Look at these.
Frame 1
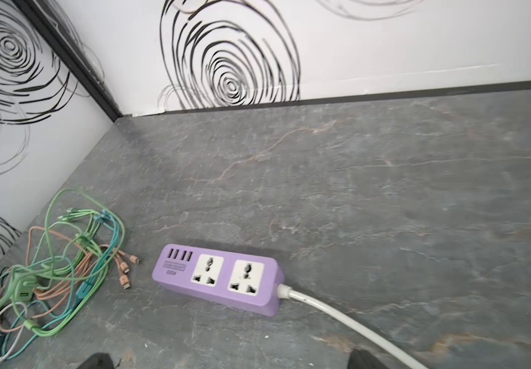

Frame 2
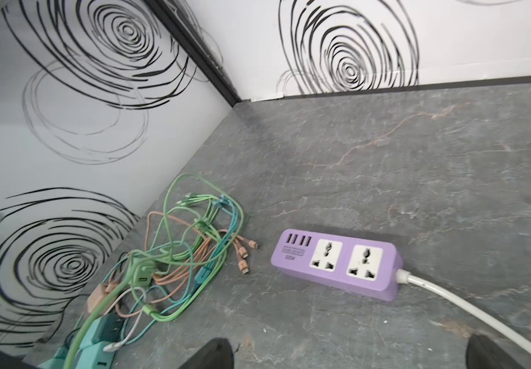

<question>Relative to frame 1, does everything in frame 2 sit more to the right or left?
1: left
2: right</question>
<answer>2</answer>
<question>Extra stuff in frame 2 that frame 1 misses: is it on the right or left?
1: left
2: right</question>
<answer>1</answer>
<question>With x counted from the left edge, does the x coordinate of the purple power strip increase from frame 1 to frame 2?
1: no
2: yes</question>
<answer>2</answer>
